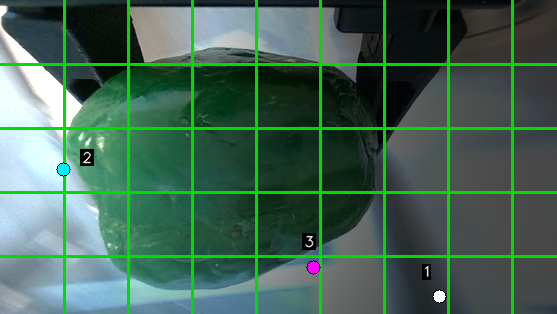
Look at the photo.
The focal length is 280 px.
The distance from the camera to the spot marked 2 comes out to 52.1 cm.
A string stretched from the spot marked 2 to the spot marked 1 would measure 62.5 cm.
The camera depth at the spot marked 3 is 36.0 cm.
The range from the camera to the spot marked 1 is 27.6 cm.
